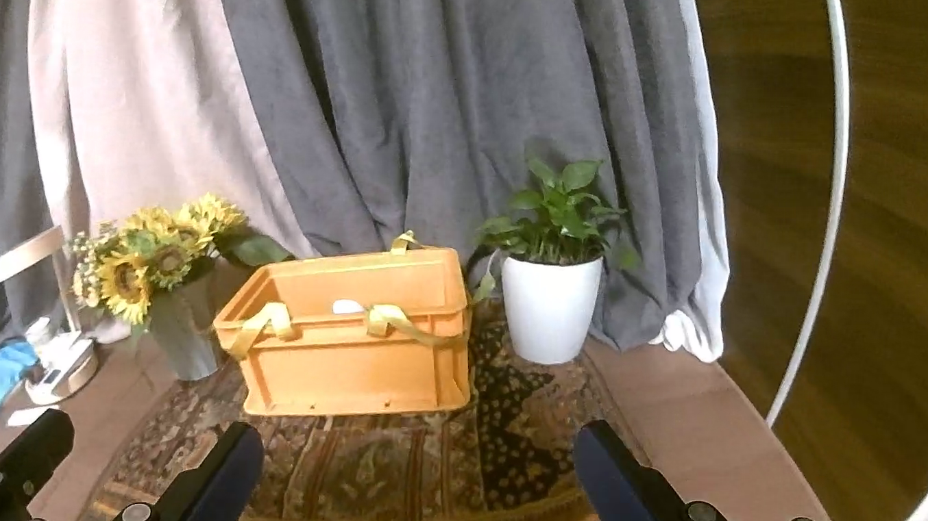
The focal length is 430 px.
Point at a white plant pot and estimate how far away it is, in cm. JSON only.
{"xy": [547, 300], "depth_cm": 51.7}
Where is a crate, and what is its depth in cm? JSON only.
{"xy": [398, 355], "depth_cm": 47.4}
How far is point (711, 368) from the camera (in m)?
0.506
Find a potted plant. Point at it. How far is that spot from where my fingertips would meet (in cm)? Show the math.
Where the fingertips would meet: pixel (421, 421), depth ≈ 12.9 cm
Potted plant: pixel (554, 244), depth ≈ 51.0 cm
Ahead = object depth − fingertip depth = 51.0 − 12.9 = 38.1 cm
Right of the fingertips ≈ 17.0 cm
Down from the fingertips ≈ -11.2 cm
Total distance = √(ahead² + right² + down²) = √(38.1² + 17.0² + (-11.2)²) = 43.2 cm
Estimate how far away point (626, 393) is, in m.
0.494
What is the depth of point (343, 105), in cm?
56.8
